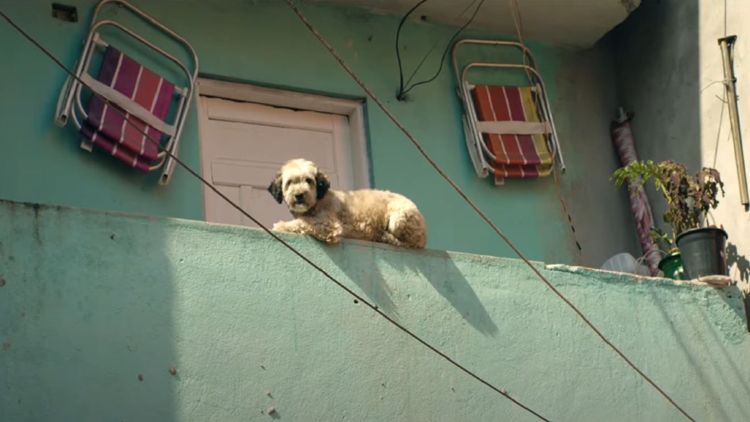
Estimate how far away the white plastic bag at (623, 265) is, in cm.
951.6
